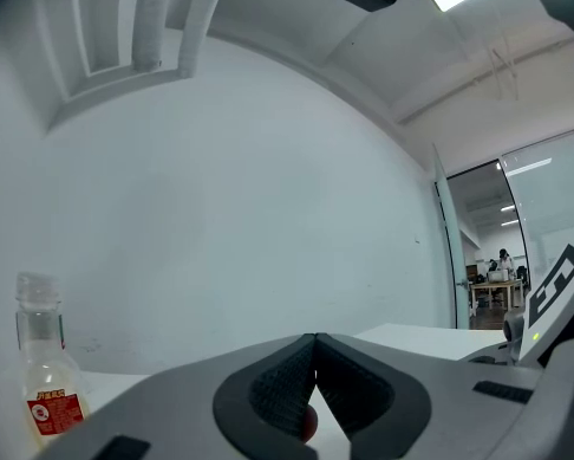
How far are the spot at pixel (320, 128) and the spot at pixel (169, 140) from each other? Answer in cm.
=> ~81.6 cm
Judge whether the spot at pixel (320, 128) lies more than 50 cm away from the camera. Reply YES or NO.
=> YES.
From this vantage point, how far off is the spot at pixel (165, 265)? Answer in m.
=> The spot at pixel (165, 265) sits about 0.510 m away.
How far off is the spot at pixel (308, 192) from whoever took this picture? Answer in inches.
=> Estimated at 33.3 in.
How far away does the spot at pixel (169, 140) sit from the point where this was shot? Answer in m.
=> 0.604 m, roughly.
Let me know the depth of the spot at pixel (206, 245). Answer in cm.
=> It's about 58.3 cm away.
